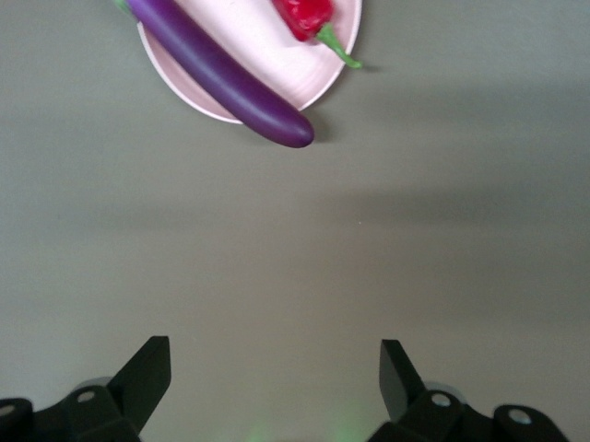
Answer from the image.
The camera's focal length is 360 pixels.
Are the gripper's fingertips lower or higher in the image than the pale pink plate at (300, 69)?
lower
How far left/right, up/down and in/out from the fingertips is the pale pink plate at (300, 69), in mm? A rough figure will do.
12 millimetres right, 193 millimetres up, 190 millimetres forward
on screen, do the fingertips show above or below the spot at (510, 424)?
above
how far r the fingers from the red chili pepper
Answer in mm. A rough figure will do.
265 millimetres
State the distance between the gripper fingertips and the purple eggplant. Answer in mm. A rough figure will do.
226 millimetres
